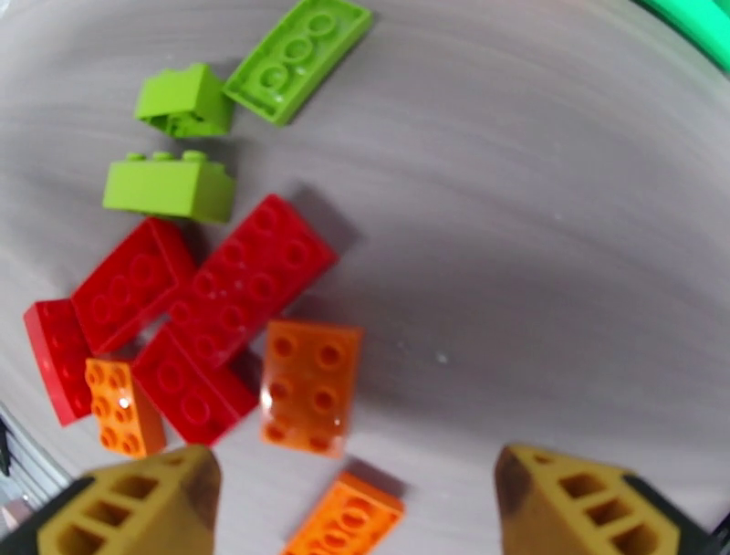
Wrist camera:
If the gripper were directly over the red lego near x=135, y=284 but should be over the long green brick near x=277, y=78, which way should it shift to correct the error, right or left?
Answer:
right
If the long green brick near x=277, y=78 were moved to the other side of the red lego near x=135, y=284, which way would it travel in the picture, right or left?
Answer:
left
